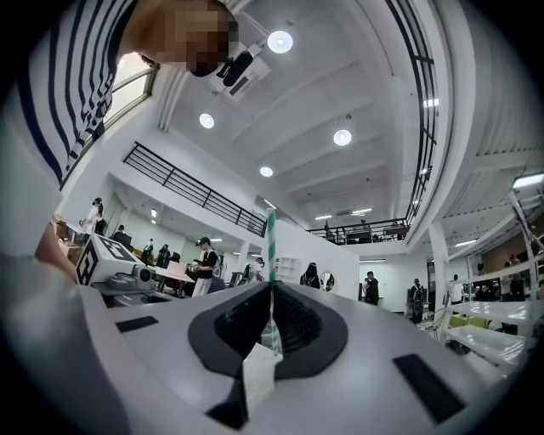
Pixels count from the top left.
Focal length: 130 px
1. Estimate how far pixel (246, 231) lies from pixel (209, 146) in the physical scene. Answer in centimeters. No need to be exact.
374
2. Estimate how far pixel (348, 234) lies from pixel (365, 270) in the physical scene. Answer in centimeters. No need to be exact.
171
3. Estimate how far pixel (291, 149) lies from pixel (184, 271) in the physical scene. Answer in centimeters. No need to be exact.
533
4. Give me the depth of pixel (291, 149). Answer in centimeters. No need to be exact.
489
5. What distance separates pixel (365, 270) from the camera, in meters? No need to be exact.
4.44
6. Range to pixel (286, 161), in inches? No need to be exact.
217
